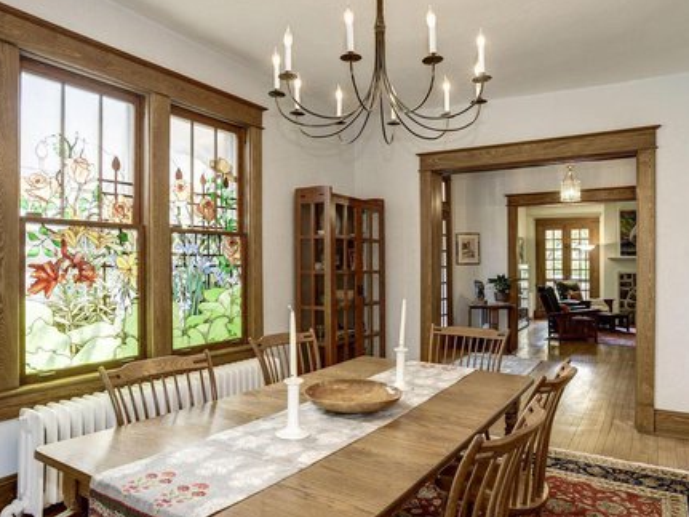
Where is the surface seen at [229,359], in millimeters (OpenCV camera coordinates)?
(-846, 743, 3710)

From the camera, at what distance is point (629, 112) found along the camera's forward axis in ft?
13.2

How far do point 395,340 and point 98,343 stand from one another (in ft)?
9.56

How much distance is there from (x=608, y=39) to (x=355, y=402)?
297 cm

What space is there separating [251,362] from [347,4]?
2.42 metres

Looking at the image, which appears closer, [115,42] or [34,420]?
[34,420]

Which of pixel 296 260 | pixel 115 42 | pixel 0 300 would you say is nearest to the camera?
pixel 0 300

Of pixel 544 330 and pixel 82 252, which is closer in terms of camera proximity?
pixel 82 252

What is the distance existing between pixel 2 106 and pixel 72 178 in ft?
1.63

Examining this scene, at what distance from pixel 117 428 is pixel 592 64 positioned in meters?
3.89

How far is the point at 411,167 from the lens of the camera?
16.3 feet

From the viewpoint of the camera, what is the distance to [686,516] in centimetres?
261

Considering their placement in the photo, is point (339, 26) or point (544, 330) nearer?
point (339, 26)

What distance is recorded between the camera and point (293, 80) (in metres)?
2.08

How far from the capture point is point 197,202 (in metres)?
3.57

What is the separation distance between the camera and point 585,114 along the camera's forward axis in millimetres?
4195

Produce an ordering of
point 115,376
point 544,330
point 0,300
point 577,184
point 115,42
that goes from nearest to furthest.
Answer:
point 115,376 < point 0,300 < point 115,42 < point 577,184 < point 544,330

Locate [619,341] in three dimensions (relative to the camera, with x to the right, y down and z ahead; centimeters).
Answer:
(476, 144, 851)

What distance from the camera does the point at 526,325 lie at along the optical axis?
411 inches

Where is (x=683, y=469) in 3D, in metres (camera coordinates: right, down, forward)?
(2.24, 1.39, 3.23)

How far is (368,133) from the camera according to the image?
5210 mm

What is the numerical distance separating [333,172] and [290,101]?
791 mm

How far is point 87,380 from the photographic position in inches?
111
